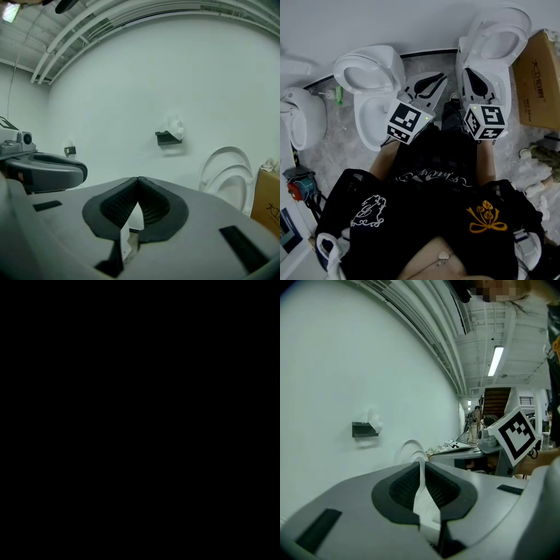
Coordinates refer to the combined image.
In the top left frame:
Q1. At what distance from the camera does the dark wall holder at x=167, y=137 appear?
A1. 0.575 m.

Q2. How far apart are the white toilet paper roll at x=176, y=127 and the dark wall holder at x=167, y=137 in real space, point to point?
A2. 0.110 m.

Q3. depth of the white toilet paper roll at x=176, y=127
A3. 0.486 m.

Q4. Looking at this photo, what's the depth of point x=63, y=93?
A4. 0.984 m.

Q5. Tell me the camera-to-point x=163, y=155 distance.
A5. 0.610 m.

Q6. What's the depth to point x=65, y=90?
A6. 0.967 m.

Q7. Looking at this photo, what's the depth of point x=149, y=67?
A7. 0.596 m.

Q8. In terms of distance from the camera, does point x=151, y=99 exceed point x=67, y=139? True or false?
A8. False.

